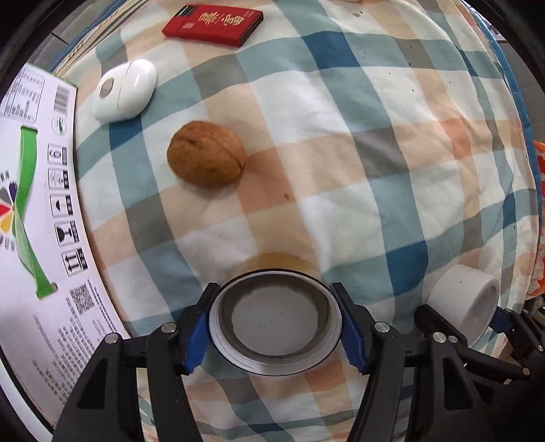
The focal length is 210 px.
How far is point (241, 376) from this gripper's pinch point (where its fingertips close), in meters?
0.08

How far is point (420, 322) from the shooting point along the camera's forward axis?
4.32 inches

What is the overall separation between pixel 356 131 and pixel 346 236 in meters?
0.06

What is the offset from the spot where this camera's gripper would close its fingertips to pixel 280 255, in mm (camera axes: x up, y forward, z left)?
(22, -21, -4)

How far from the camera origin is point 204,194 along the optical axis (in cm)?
10.9

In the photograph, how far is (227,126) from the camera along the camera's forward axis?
10.3 centimetres

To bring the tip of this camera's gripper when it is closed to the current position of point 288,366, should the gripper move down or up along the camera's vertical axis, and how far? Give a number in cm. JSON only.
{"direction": "down", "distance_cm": 3.9}

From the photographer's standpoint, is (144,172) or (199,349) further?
(144,172)

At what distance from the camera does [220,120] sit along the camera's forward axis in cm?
10.2

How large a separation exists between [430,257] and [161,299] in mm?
182

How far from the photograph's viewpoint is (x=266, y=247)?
0.11 metres

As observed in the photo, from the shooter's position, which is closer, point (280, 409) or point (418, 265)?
point (418, 265)

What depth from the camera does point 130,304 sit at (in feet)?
0.40

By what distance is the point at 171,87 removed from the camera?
3.87 inches

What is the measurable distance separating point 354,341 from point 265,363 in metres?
0.05

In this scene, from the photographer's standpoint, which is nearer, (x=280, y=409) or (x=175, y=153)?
(x=175, y=153)

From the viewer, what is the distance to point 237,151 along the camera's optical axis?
9.4cm

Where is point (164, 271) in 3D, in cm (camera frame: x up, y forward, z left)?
(-2.5, 11.7, 6.9)

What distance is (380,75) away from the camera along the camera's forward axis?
3.59 inches

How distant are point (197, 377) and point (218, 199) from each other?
0.14 meters

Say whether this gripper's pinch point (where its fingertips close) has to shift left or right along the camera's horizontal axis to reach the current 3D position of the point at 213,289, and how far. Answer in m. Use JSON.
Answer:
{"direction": "left", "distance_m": 0.031}

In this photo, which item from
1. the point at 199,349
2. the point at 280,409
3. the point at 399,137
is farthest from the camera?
the point at 280,409

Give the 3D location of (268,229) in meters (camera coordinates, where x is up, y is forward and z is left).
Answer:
(0.001, 0.111, 0.003)

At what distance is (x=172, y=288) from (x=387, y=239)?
0.443 ft

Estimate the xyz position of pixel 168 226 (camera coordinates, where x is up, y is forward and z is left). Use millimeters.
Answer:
(3, 113, 62)

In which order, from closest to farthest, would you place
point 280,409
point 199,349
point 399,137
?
point 199,349
point 399,137
point 280,409

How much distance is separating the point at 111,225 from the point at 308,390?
195 mm
